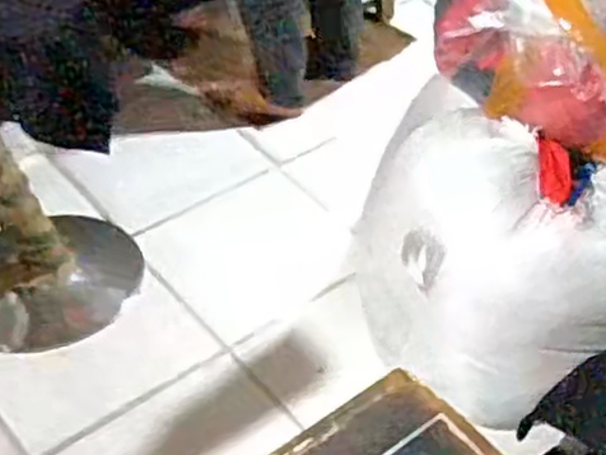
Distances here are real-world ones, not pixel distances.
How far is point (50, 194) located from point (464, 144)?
122.7 cm

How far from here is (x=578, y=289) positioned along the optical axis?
1173 mm

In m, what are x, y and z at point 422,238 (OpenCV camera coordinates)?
(0.181, 0.017, 1.266)

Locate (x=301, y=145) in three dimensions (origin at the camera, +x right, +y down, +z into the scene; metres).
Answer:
(0.010, -0.197, 2.189)

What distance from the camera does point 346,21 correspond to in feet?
7.743

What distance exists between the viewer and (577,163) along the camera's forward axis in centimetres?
118.1

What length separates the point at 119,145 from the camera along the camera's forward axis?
2231mm

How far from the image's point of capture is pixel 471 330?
1283mm

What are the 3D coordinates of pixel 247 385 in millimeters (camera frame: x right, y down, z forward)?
(-102, 319, 1739)

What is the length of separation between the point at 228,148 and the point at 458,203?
3.641 feet

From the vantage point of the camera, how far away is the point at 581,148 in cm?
117.7

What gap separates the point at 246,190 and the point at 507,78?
1.017 m

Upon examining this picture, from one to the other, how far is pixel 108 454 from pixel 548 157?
3.341ft

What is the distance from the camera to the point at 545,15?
3.650 ft

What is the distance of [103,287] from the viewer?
1.923 m

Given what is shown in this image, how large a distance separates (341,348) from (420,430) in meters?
1.166

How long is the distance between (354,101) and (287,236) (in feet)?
1.673

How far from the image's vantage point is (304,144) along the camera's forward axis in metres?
2.189
